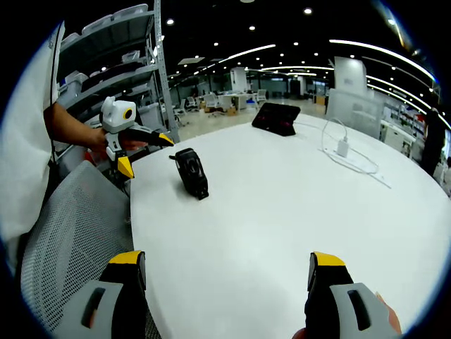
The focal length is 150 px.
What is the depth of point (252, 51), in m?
3.849
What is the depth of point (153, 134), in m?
0.320
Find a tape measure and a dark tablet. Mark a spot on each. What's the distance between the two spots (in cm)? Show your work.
Tape measure: at (192, 170), depth ≈ 28.6 cm
Dark tablet: at (276, 117), depth ≈ 59.5 cm
Difference across the image ≈ 38.3 cm
Depth difference = 59.5 − 28.6 = 30.9 cm
Total distance = √(difference across the image² + depth difference²) = √(38.3² + 30.9²) = 49.2 cm
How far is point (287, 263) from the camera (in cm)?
16.5
